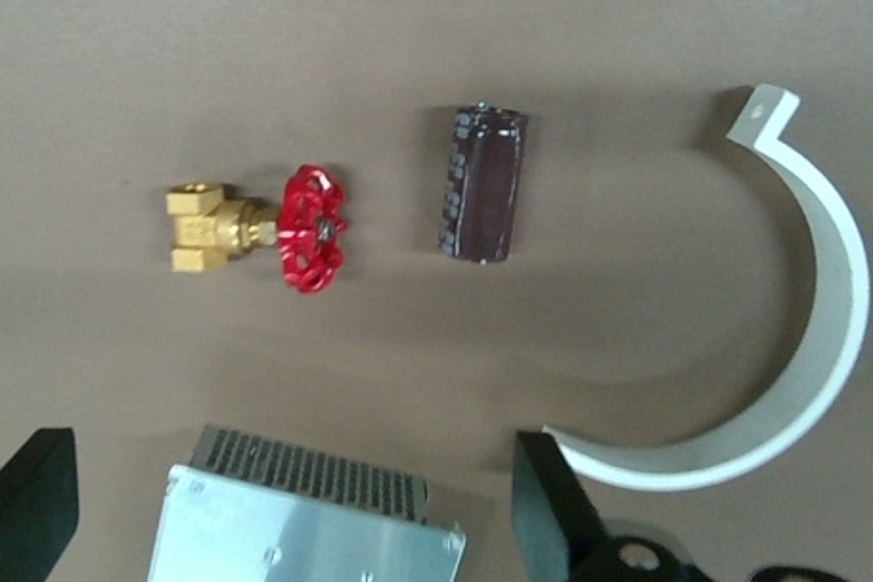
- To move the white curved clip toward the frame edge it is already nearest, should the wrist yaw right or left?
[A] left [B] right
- A
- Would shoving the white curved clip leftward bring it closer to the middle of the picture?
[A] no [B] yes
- B
